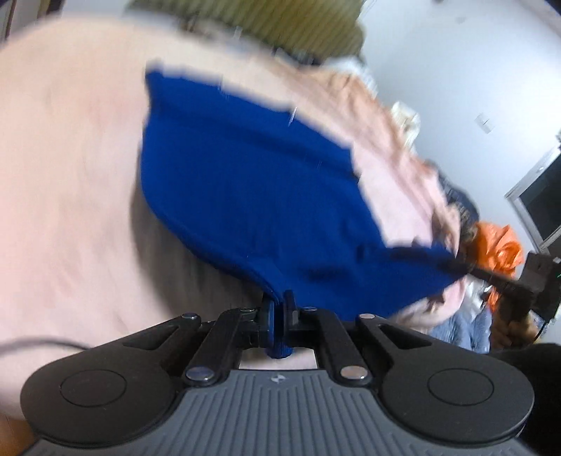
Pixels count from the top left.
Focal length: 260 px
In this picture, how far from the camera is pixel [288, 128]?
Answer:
I'd say 49.9 cm.
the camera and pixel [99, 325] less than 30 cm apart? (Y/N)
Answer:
Y
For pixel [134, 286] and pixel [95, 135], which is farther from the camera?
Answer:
Pixel [95, 135], by depth.
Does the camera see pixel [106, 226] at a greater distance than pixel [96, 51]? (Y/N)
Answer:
N
